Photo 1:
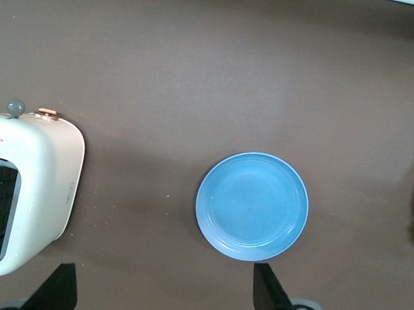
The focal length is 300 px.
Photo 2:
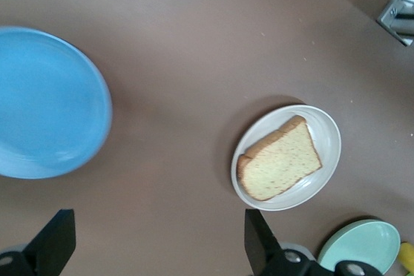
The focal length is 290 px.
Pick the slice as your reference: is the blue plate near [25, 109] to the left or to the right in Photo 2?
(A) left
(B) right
(A) left
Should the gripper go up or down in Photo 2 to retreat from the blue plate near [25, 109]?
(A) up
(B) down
(B) down
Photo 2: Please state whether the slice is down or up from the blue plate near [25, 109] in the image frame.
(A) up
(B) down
(B) down
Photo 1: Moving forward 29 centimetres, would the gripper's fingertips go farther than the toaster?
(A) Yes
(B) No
(A) Yes
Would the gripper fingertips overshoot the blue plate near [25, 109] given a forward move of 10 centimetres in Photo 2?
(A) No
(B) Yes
(A) No
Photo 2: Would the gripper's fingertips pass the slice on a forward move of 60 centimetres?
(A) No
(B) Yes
(B) Yes
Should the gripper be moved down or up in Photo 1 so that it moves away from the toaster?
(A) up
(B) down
(B) down
